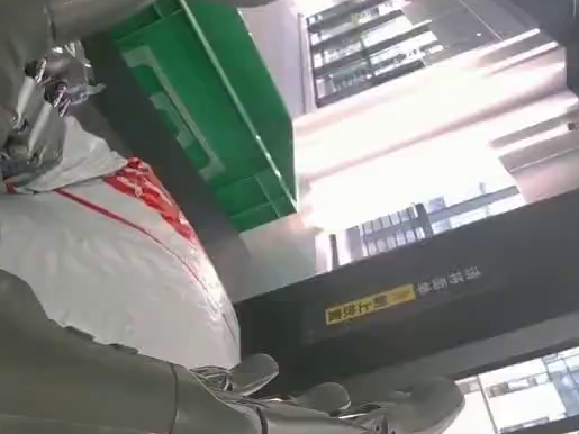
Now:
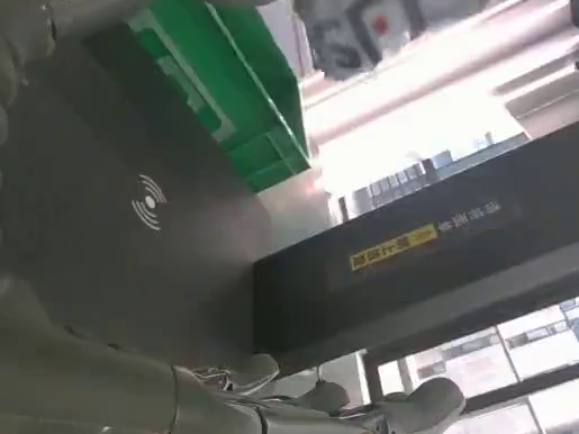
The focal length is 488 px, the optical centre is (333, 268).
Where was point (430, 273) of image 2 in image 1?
[405, 336]
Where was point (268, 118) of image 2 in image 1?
[257, 161]
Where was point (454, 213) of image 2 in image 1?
[434, 275]
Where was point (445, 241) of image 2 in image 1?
[424, 302]
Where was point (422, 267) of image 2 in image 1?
[398, 328]
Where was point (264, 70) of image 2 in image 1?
[261, 110]
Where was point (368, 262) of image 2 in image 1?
[344, 317]
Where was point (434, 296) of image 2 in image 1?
[408, 360]
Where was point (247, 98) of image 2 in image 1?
[239, 139]
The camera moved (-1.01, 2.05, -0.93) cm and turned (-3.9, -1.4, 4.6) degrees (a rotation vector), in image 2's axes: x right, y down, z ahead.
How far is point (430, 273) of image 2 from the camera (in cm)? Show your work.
Same point in image 1: (405, 336)
Lens distortion: small
With the camera's turn undone = (405, 336) rotated by (3.9, 1.4, -4.6) degrees = (421, 296)
Parallax in y = 296 − 273 = 23 px
Pixels from centre = 296 − 268 = 28 px
Depth = (focal length × move down − pixels from centre × move ahead) ÷ parallax = (488 × 2.05 − 28 × (-0.93)) ÷ 23 = (1000.4 − (-26.04)) ÷ 23 = 1026.44 ÷ 23 = 44.6 cm
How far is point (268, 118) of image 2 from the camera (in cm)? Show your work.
Same point in image 1: (257, 161)
Lens distortion: small
With the camera's turn undone = (257, 161) rotated by (3.9, 1.4, -4.6) degrees = (258, 132)
Parallax in y = 132 − 118 = 14 px
Pixels from centre = 132 − 268 = -136 px
Depth = (focal length × move down − pixels from centre × move ahead) ÷ parallax = (488 × 2.05 − (-136) × (-0.93)) ÷ 14 = (1000.4 − 126.48) ÷ 14 = 873.92 ÷ 14 = 62.4 cm
